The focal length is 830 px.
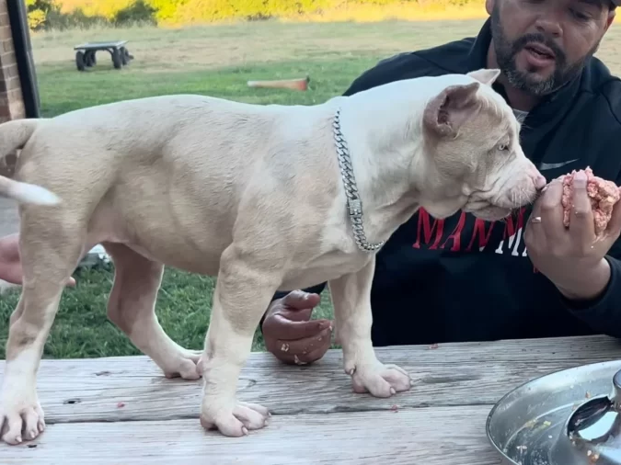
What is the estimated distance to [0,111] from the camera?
15.2 ft

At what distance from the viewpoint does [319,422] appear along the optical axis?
103 cm

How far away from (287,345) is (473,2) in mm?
3921

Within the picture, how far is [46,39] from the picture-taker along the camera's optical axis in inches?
206

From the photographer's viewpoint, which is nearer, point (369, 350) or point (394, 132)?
point (394, 132)

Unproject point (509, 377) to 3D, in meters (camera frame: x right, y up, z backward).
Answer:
(0.27, -0.20, -1.13)

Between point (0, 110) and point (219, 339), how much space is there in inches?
160

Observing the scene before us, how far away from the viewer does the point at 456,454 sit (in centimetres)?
93

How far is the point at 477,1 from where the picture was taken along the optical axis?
4675 millimetres

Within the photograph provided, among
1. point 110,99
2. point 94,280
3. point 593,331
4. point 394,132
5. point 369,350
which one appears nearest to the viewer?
point 394,132

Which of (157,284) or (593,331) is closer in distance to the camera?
(157,284)

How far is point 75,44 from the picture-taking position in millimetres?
5226

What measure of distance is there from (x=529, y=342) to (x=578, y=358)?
0.30 feet

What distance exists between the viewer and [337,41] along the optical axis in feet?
17.0

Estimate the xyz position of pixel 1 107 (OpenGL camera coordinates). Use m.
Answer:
(-1.70, 0.69, -4.61)

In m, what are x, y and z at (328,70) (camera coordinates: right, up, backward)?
(0.11, 0.97, -4.95)

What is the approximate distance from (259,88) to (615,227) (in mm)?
3841

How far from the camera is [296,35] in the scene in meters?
5.23

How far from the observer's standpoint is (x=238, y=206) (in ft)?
3.14

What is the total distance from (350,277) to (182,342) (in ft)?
5.10

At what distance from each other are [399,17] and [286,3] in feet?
2.35

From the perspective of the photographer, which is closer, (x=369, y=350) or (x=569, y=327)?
(x=369, y=350)

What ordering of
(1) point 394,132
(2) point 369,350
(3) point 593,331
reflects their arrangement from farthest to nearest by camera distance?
(3) point 593,331
(2) point 369,350
(1) point 394,132
